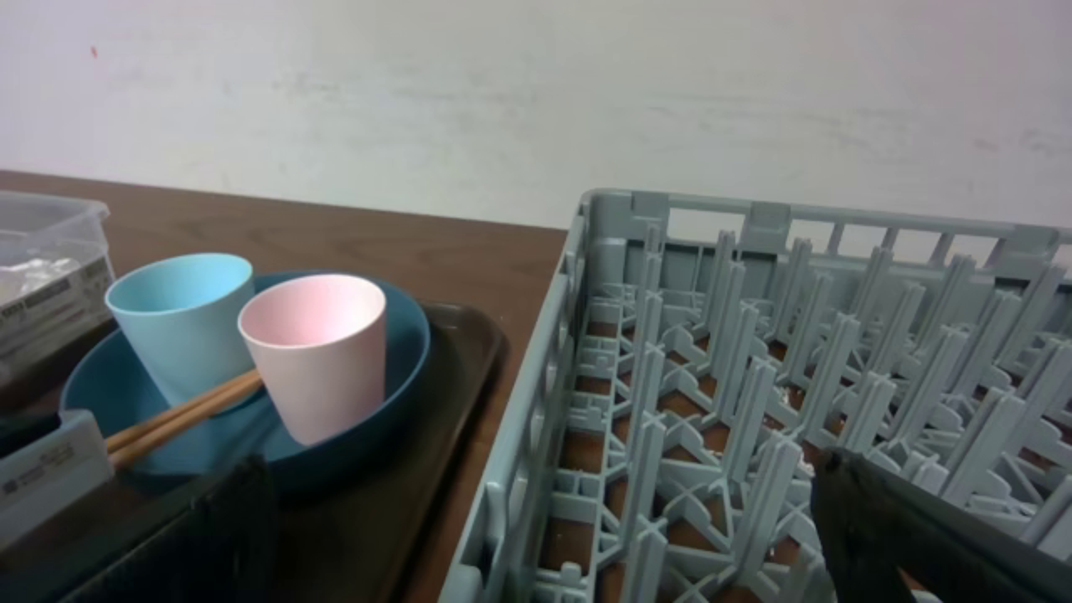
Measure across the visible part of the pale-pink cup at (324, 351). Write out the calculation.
Actual size ≈ 6.7 cm
Opposite edges: (264, 379), (384, 324)
Size in the image = √((384 - 264)² + (379 - 324)²) = 132 px
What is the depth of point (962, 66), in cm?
47.4
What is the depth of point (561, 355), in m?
0.301
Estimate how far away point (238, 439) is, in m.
0.324
